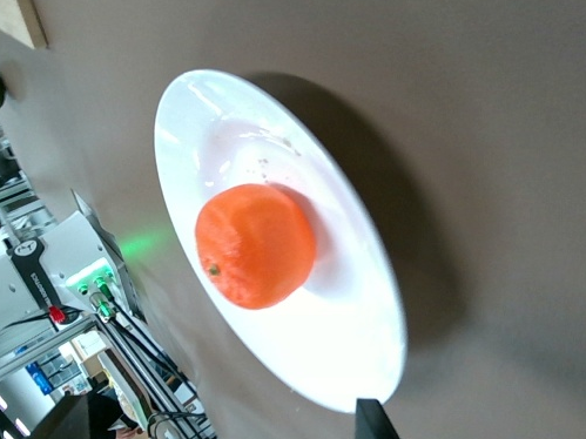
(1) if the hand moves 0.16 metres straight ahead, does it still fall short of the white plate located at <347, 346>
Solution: no
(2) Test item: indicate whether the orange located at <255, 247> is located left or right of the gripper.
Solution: right
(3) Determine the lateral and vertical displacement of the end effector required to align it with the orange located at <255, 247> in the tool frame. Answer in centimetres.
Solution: 1.2 centimetres to the right; 4.8 centimetres up
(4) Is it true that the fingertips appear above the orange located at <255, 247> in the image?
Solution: no
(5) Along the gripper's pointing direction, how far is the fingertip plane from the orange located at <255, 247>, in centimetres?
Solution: 8.1 centimetres
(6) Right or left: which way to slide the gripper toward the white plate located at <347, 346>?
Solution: right
